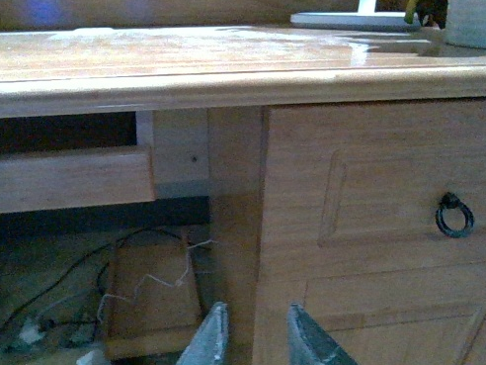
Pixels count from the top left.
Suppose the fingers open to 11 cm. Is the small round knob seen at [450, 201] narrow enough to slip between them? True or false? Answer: true
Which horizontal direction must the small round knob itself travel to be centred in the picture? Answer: left
